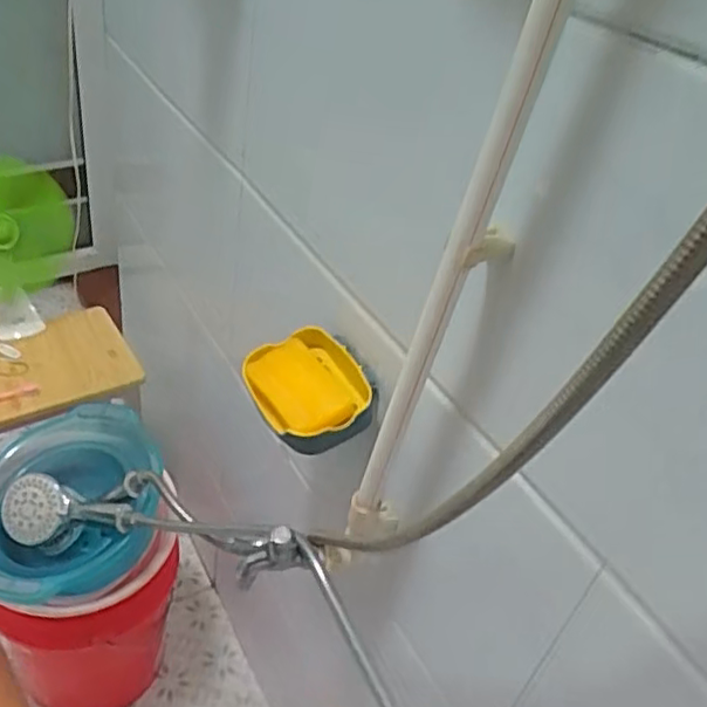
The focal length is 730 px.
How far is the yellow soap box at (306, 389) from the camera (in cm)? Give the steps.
Edge pixels: (287, 337), (337, 431)
Physical size ≈ 10.4 cm
Size in pixels = √((337 − 287)² + (431 − 337)²) = 106 px
Distance from the camera = focal length × physical size ÷ size in pixels = 730 × 10.4 ÷ 106 = 71.6 cm
